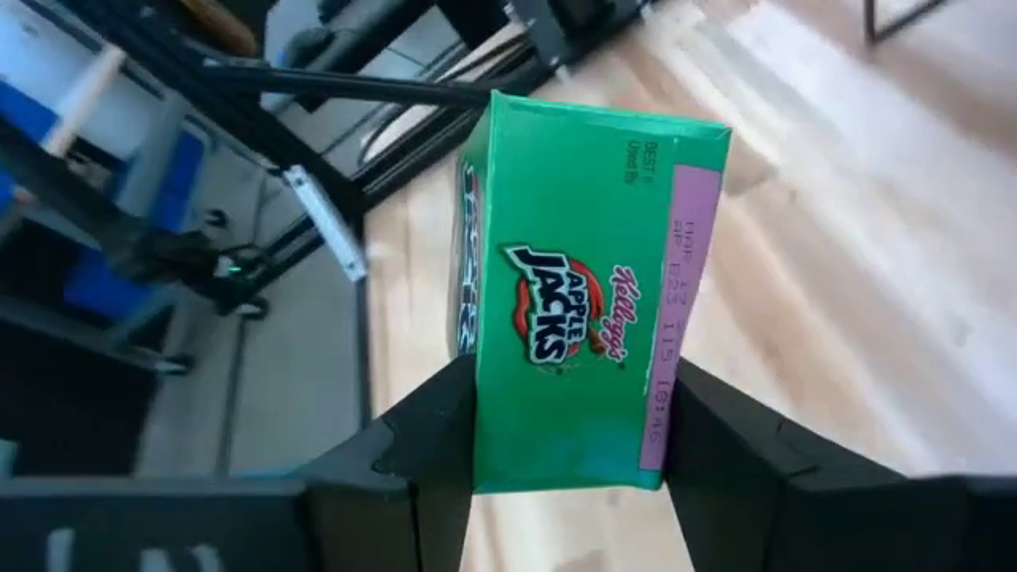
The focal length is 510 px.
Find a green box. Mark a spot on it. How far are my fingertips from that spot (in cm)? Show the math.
Where the fingertips would meet: at (563, 377), depth ≈ 10.9 cm
Green box: at (591, 181), depth ≈ 8.7 cm
Ahead = object depth - fingertip depth = 8.7 - 10.9 = -2.2 cm
Right of the fingertips ≈ 0.3 cm
Down from the fingertips ≈ -3.7 cm
Total distance = √(ahead² + right² + down²) = √((-2.2)² + 0.3² + (-3.7)²) = 4.3 cm
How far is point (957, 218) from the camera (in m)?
0.301
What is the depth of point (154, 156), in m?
2.831
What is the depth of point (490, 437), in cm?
9.3
